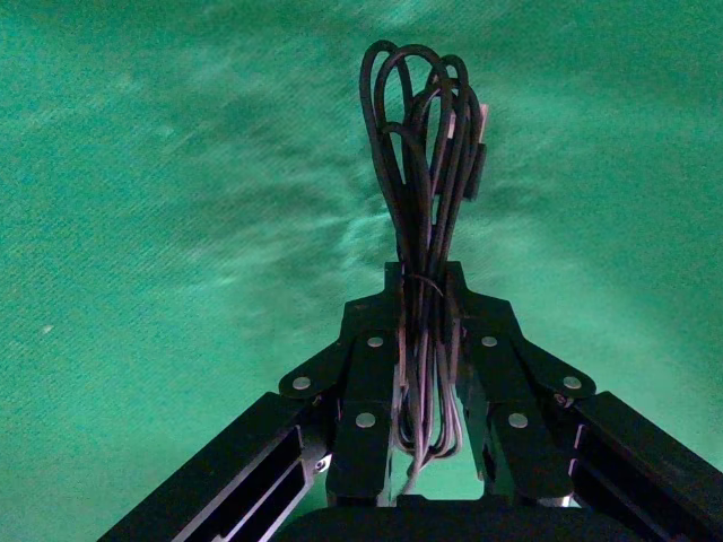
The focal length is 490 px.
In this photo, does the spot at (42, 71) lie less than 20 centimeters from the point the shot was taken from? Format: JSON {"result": true}
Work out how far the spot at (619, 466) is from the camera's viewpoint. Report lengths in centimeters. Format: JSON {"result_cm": 8.2}
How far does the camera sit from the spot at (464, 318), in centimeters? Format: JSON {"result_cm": 11.9}
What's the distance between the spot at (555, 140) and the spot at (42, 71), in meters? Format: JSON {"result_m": 0.167}
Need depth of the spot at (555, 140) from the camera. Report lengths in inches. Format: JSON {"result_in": 6.9}
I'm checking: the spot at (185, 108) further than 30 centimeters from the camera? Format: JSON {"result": false}
